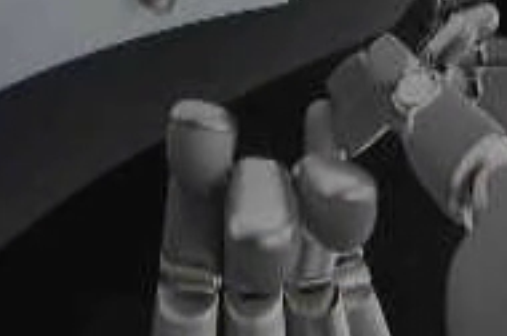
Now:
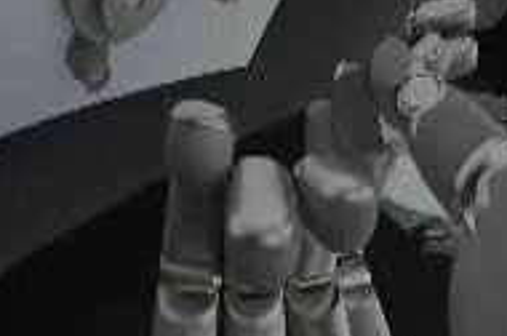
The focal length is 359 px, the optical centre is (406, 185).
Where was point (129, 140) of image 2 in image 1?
[178, 72]
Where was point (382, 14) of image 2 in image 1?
out of view
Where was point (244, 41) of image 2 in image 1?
out of view
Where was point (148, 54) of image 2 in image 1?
out of view
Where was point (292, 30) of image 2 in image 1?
out of view
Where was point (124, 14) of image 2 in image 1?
out of view
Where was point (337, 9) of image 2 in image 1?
out of view
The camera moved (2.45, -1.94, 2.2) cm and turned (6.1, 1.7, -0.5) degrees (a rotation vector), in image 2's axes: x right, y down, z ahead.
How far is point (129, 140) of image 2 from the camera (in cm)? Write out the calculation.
Same point in image 1: (178, 72)
Lens distortion: too large to triangulate
Estimated depth ~ 23.0 cm
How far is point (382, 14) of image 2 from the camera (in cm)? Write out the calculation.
Same point in image 1: out of view, so can't triangulate
Estimated depth ~ 51.6 cm
